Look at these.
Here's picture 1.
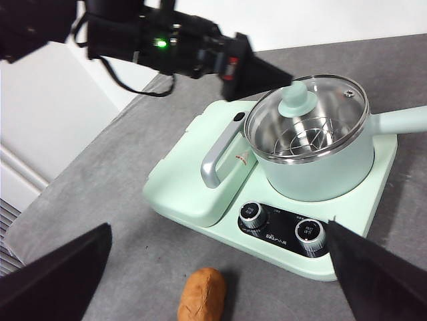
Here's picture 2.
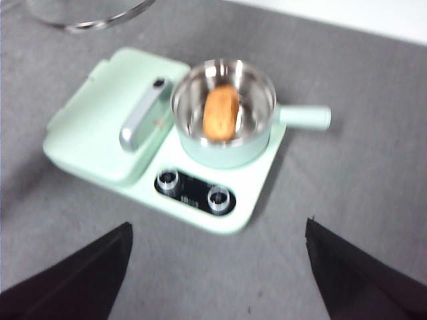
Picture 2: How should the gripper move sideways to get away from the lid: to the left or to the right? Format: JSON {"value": "right"}
